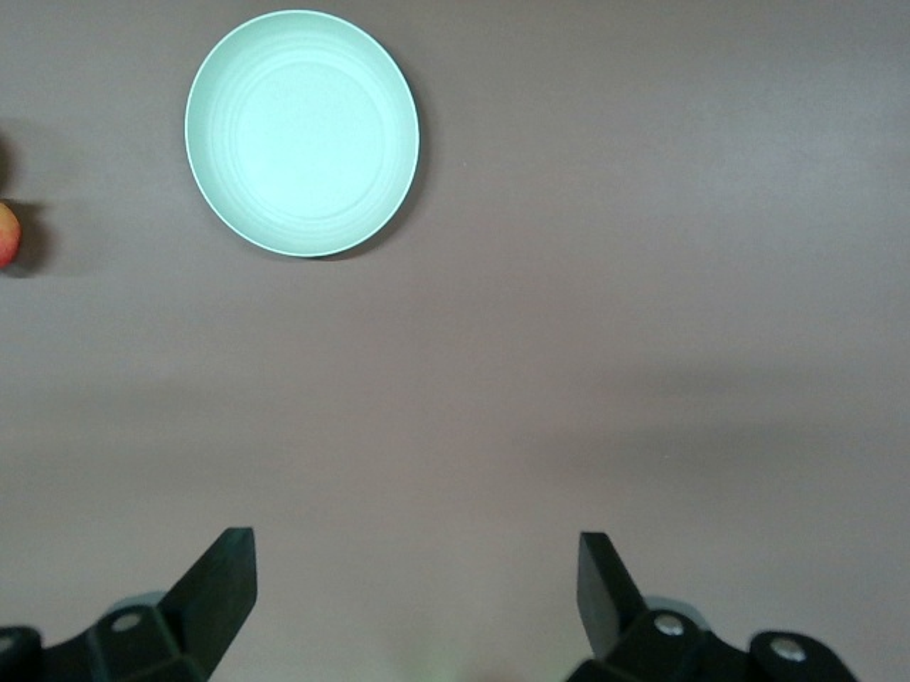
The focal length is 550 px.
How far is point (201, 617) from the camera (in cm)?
11.8
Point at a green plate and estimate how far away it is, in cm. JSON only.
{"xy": [304, 134], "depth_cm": 54.8}
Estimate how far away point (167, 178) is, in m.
0.562
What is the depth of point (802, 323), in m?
0.576
